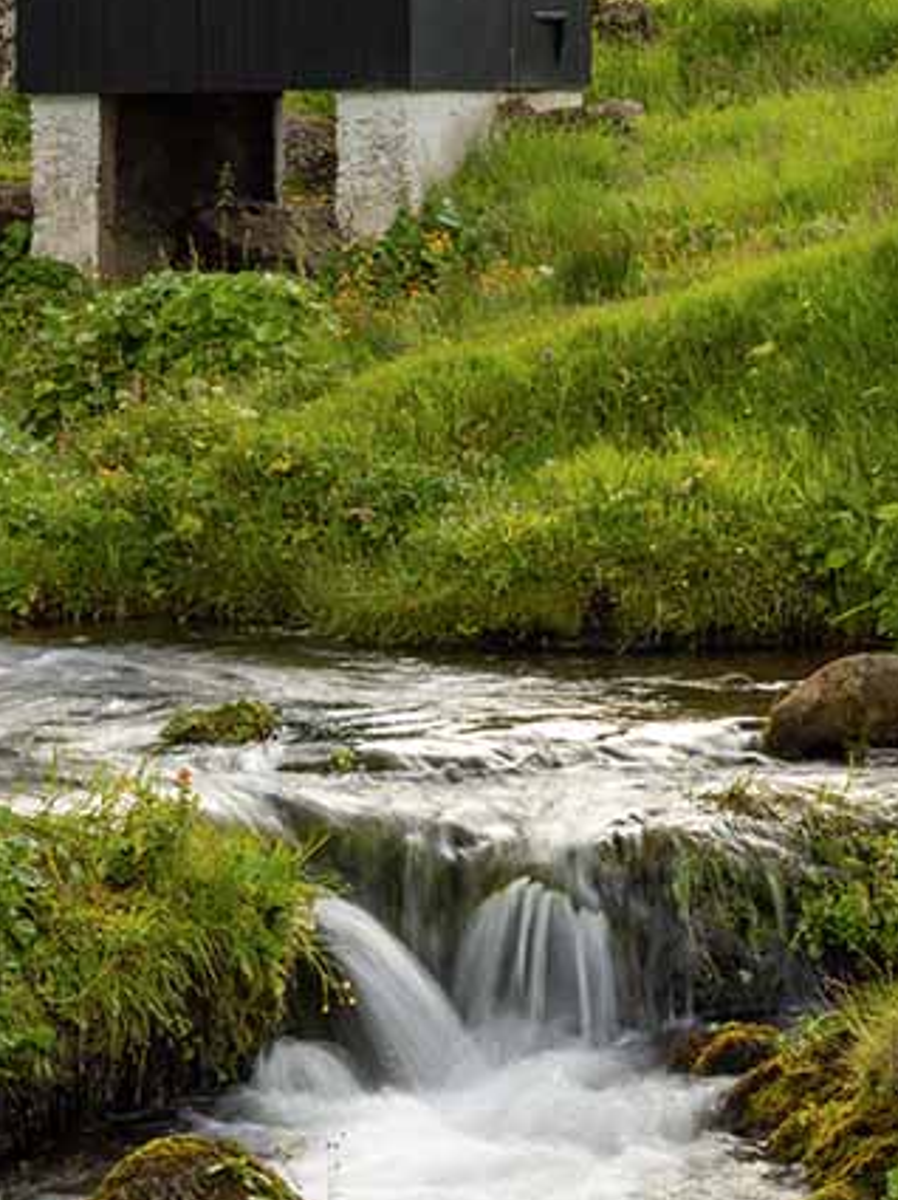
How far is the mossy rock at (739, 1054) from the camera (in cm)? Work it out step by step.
Endpoints: (694, 1050), (776, 1052)
Physical span ≈ 27.4 cm
Span in pixels = √((776 - 694)² + (1052 - 1050)²) = 82 px
Focal length ≈ 3610 px
Depth = focal length · physical span / span in pixels = 3610 · 27.4 / 82 = 1206.3 cm
